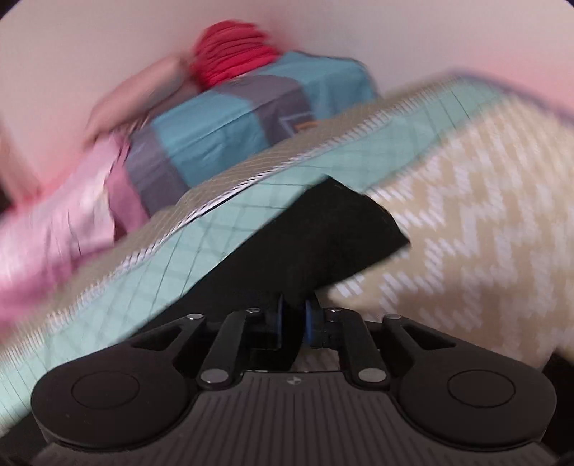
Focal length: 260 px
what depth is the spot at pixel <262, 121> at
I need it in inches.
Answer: 26.7
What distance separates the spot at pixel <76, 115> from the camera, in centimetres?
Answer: 84.5
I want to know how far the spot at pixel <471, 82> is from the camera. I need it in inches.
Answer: 13.2
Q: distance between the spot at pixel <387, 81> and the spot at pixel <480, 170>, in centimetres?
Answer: 69.6
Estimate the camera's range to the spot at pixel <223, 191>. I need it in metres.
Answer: 0.253
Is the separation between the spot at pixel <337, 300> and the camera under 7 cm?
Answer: No.
